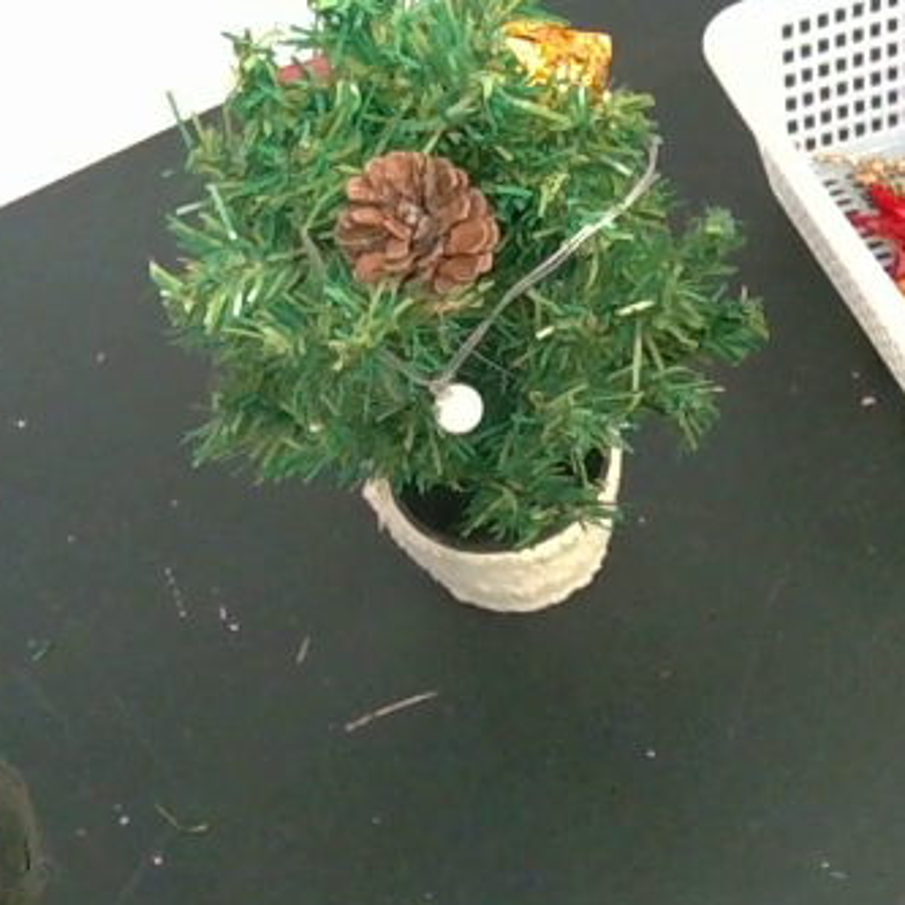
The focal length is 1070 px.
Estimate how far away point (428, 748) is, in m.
0.458
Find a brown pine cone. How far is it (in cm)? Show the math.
Location: (419, 229)
Endpoints: (347, 212), (497, 234)
Apparent size = √((497 - 347)² + (234 - 212)²) = 152 px
Actual size ≈ 4.1 cm
Depth = focal length × actual size / apparent size = 1070 × 4.1 / 152 = 28.9 cm
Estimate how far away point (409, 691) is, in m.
0.475
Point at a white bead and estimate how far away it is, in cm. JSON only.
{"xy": [455, 406], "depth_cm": 32.9}
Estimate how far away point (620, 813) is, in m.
0.430
